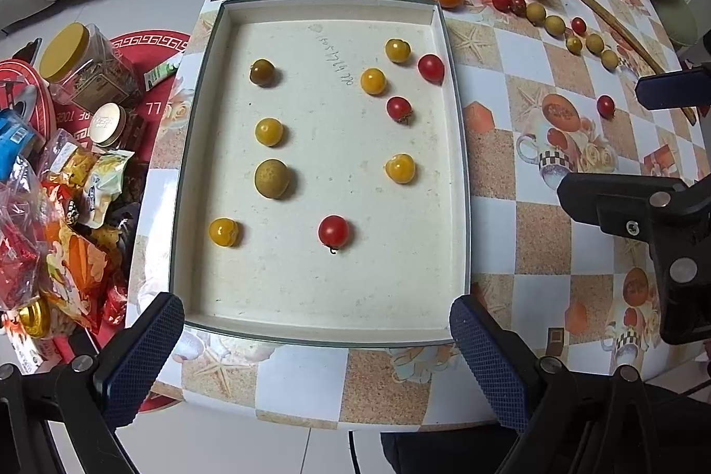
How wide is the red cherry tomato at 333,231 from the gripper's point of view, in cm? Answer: About 2.3 cm, judging by the image.
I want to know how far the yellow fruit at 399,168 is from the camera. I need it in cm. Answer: It's 22.5 cm away.
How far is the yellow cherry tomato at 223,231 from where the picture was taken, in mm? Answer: Depth: 230 mm.
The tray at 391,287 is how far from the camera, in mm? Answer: 227 mm, roughly.
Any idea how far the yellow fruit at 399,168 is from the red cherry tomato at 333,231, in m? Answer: I get 0.066 m.
